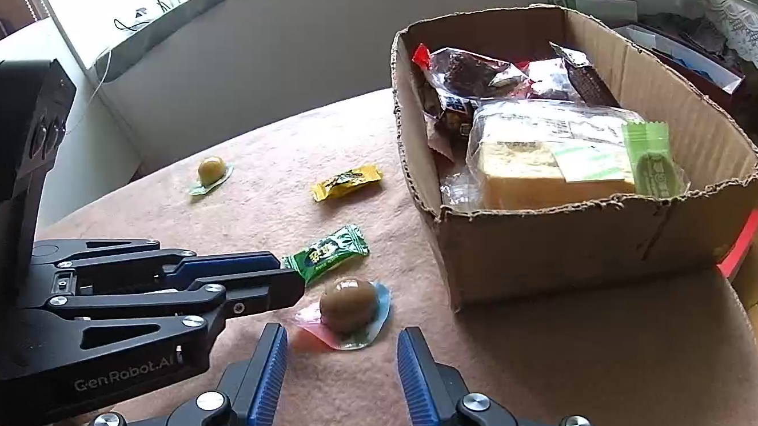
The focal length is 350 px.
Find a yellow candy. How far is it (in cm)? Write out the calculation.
Location: (346, 182)
Edge pixels: (313, 196), (380, 170)
Span in pixels = √((380 − 313)² + (196 − 170)²) = 72 px
True span ≈ 4.8 cm
Depth = focal length × true span / span in pixels = 350 × 4.8 / 72 = 23.3 cm
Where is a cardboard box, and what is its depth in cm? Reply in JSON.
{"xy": [594, 233], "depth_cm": 8.9}
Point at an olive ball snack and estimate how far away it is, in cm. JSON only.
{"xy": [211, 171], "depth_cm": 30.1}
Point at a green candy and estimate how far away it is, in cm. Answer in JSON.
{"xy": [328, 252], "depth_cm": 19.3}
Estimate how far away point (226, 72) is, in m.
0.686
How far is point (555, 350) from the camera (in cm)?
11.8
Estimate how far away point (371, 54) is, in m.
0.669
